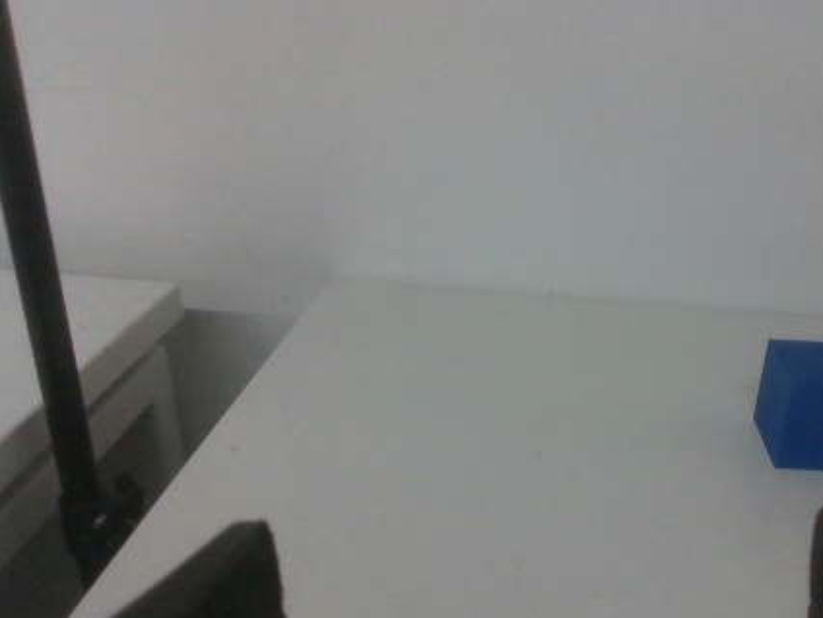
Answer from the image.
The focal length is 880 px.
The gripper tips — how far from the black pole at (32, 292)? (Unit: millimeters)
412mm
